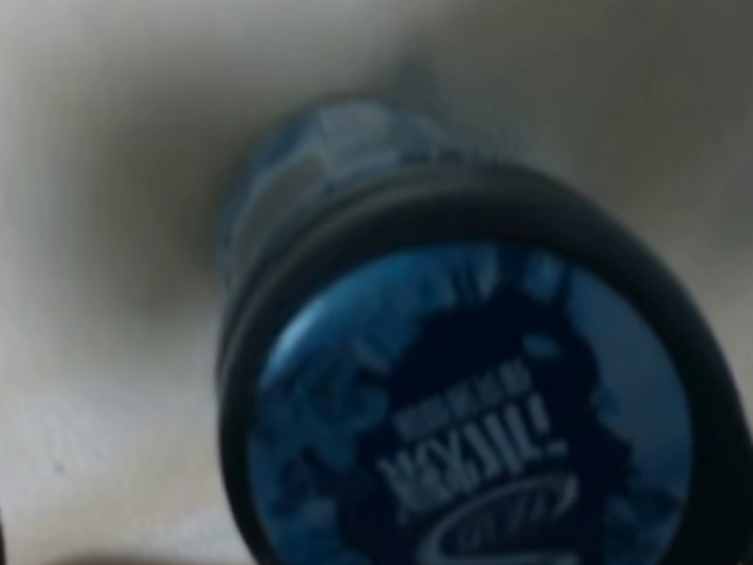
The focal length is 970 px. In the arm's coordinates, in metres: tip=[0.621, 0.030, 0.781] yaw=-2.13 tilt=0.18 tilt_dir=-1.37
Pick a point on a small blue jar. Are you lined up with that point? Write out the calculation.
Small blue jar: pixel (477, 438)
Spot straight below the gripper: (312, 362)
Offset right in the image ≈ 0.005 m
Offset up in the image ≈ 0.024 m (measured parallel to the ground, though from here the point appears below the landing spot)
Image right, in the arm's axes = (cos(yaw), sin(yaw)) = (cos(-2.13), sin(-2.13)) = (-0.531, -0.848)
Image up, in the arm's axes = (-sin(yaw), cos(yaw)) = (0.848, -0.531)
Move = offset right * image right + offset up * image up = 0.005 * (-0.531, -0.848) + 0.024 * (0.848, -0.531) = (0.018, -0.017) m
New position = tip + move = (0.621, 0.030) + (0.018, -0.017) = (0.639, 0.013) m
Distance to move = sqrt(0.018^2 + (-0.017)^2) = 0.025 m
Lined up (within 0.02 m)? 0.025 >= 0.02, so no
